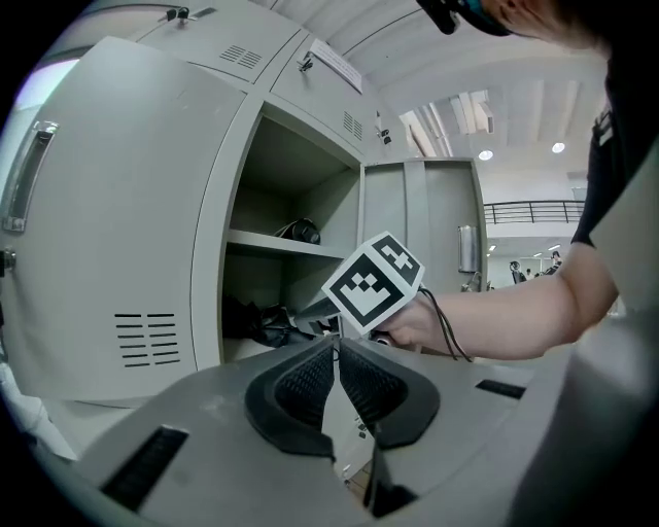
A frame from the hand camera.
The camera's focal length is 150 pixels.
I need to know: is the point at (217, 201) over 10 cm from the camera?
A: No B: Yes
B
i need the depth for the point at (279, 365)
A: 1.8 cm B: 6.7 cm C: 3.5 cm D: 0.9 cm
B
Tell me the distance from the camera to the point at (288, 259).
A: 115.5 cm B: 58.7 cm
B
